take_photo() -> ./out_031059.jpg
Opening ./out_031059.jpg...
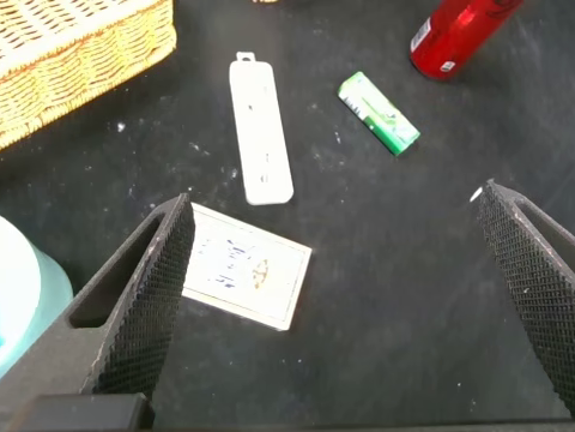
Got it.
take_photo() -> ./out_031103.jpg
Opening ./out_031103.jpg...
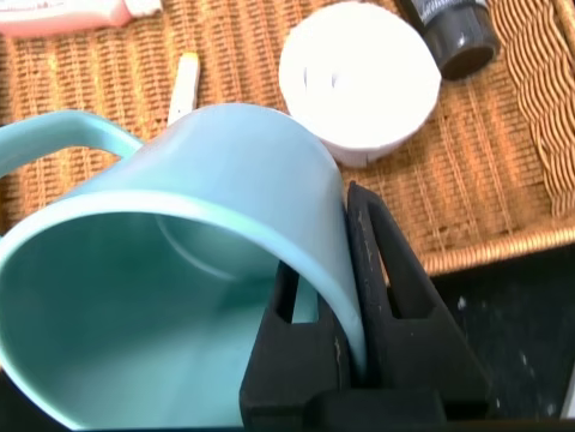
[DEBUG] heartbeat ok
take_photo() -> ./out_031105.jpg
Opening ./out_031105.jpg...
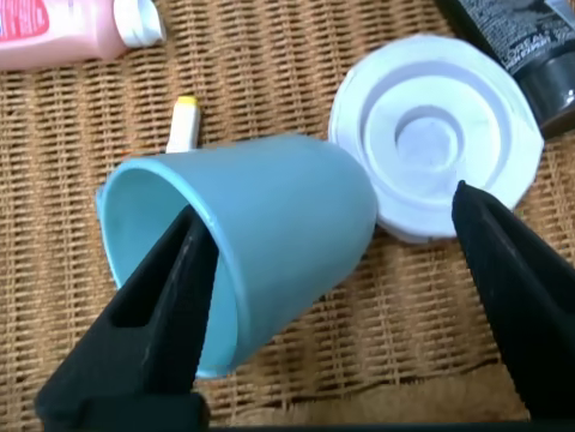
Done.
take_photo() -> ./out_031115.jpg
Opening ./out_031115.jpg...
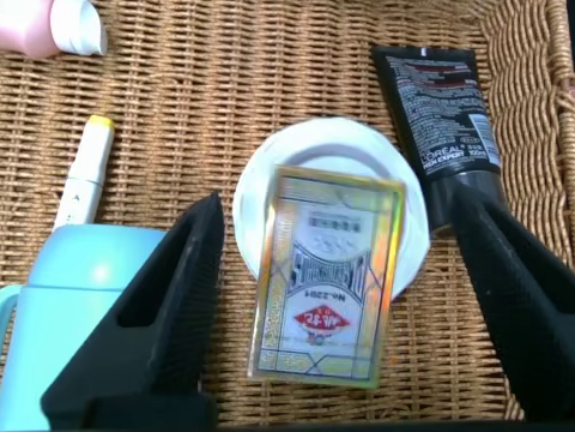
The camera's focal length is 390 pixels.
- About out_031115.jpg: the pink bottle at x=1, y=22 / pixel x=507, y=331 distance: 10 in
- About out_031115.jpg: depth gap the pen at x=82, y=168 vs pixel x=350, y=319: 1 in
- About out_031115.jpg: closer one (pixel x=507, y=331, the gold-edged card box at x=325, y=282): pixel x=507, y=331
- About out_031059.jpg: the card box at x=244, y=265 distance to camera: 11 in
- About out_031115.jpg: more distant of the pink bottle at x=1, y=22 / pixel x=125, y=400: the pink bottle at x=1, y=22
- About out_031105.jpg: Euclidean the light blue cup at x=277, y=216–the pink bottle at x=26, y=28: 8 in
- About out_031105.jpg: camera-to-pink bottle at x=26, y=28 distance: 8 in
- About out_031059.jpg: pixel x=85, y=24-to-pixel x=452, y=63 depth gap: 6 in
